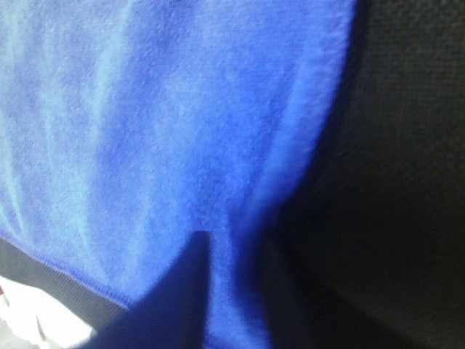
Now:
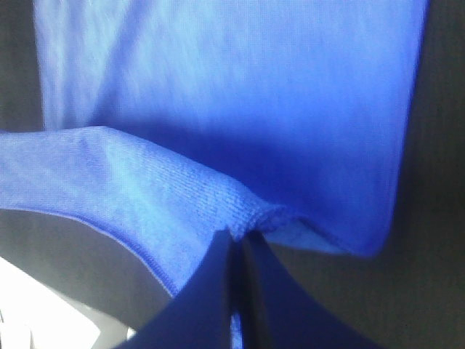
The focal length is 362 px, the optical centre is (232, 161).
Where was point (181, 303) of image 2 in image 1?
on the gripper
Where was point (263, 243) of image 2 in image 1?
on the gripper
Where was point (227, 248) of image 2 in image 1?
on the gripper
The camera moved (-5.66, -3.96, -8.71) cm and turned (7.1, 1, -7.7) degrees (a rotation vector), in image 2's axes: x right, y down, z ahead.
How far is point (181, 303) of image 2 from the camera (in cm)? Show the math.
Match in image 1: it moves with the camera, so can't triangulate
Estimated depth ≈ 7.6 cm
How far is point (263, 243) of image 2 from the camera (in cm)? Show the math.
Match in image 1: it moves with the camera, so can't triangulate
Estimated depth ≈ 10.4 cm
